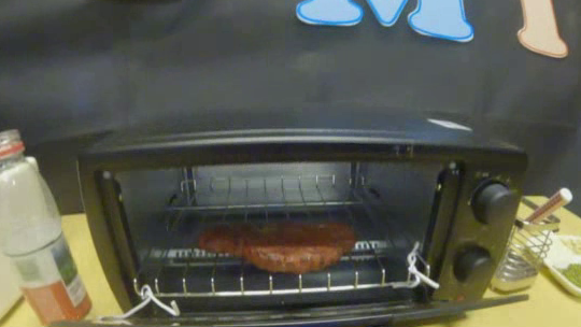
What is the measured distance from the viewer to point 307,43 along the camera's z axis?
58.6 cm

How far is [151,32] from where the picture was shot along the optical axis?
0.54 meters

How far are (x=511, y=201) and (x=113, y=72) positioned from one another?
24.21 inches

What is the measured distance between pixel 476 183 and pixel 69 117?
2.076 ft

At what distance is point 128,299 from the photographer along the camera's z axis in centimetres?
25.5

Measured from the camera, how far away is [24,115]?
51.2 cm

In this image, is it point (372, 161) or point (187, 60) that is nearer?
point (372, 161)

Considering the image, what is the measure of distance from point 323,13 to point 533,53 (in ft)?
1.65

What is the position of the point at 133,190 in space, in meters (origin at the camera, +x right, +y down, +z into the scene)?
(-0.131, 0.021, 0.267)

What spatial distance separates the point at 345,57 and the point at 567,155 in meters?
0.66

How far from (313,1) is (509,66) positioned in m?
0.44

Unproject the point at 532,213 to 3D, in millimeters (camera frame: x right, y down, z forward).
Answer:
(263, 45, 305)

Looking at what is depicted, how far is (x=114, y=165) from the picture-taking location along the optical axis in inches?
8.43

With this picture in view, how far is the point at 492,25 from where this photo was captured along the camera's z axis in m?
0.61

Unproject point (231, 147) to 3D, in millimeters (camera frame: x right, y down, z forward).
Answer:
(-37, -12, 218)

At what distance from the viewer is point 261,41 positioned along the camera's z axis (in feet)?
1.88

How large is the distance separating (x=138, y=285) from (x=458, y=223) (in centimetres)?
27.9

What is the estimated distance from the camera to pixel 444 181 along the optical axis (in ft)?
0.82

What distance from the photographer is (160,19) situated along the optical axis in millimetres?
533

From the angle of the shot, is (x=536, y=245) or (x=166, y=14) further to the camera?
(x=166, y=14)

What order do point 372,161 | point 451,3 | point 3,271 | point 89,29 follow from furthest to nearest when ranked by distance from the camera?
1. point 451,3
2. point 89,29
3. point 3,271
4. point 372,161

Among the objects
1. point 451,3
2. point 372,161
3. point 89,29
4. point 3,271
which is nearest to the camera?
point 372,161

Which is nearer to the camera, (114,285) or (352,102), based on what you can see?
(114,285)
